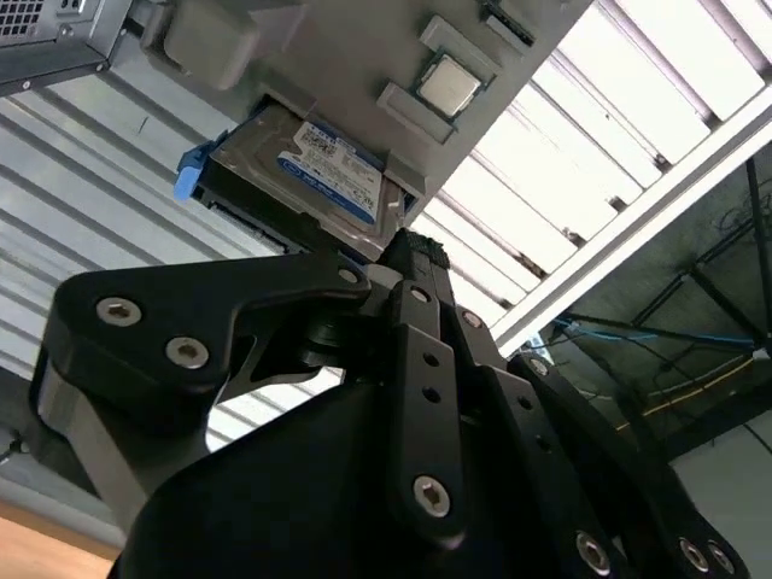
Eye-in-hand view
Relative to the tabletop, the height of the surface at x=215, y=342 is 293 millimeters.
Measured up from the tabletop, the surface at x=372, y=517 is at 314 millimeters.
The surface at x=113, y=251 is 0 millimeters above the tabletop.
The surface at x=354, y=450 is 302 millimeters above the tabletop.
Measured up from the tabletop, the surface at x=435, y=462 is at 306 millimeters.
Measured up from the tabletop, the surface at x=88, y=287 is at 291 millimeters.
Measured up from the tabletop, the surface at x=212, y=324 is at 289 millimeters.
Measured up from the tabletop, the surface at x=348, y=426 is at 297 millimeters.
